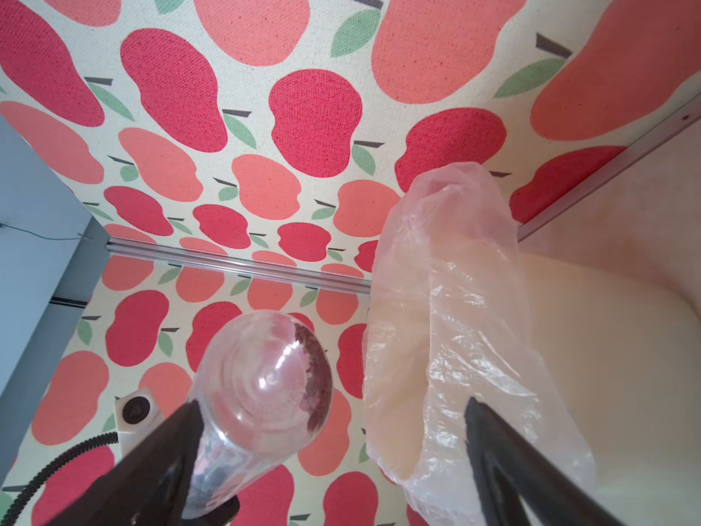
What is the true 3D distance from the spot at pixel column 664, row 275 to the spot at pixel column 28, row 162? Give it in inches. Round it.
99 inches
hey which is further back, the spot at pixel column 149, row 366 or the plastic liner at column 454, row 296
The spot at pixel column 149, row 366
Say the depth of the spot at pixel column 28, row 162. Give it in inches. Round it.
60 inches
